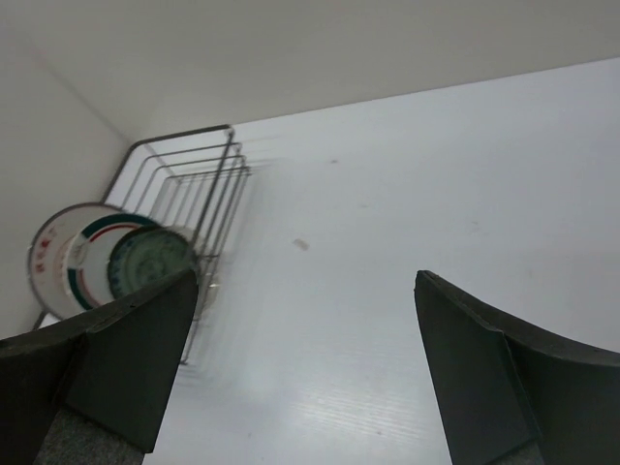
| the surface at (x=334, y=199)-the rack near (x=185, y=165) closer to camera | surface at (x=334, y=199) |
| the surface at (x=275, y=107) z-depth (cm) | 78.6 |
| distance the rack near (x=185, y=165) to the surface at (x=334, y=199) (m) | 0.390 |
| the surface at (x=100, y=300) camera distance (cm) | 55.6 |
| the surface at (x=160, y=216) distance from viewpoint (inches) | 30.4 |
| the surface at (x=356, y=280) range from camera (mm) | 539 |
